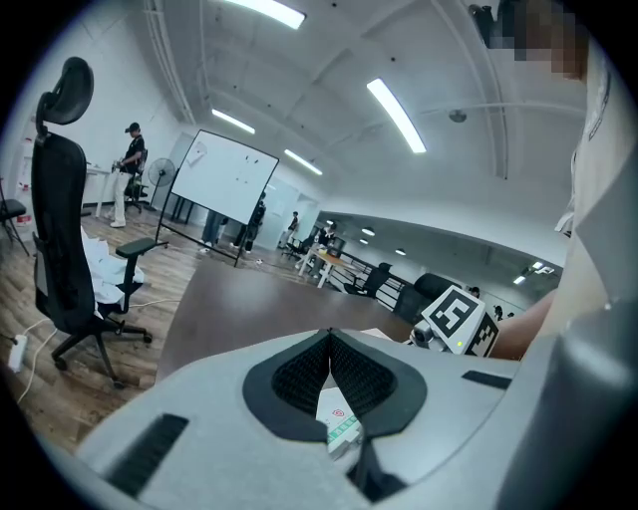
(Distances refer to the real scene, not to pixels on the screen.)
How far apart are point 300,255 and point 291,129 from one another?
383.0 cm

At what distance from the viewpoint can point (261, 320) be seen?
37.5cm

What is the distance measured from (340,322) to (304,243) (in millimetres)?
4415

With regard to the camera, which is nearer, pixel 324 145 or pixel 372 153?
pixel 372 153

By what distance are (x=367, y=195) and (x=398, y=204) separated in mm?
1067

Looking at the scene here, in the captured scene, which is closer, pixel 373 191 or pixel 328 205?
pixel 373 191

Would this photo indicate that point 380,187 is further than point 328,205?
No

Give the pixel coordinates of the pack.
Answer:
[339,423]

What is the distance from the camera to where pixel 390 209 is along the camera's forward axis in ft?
10.73

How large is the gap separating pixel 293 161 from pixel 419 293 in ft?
16.97

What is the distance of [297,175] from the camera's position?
4723 millimetres

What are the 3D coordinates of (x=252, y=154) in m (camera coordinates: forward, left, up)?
(1.504, 0.848, 1.194)

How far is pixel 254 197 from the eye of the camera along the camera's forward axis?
1624 mm

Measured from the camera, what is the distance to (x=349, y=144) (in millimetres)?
3454

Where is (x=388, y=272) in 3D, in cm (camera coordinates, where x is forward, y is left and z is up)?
(277.5, -123.4, -33.5)

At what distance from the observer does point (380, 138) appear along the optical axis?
9.156ft

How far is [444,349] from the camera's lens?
13.6 cm

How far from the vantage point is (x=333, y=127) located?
3082 millimetres
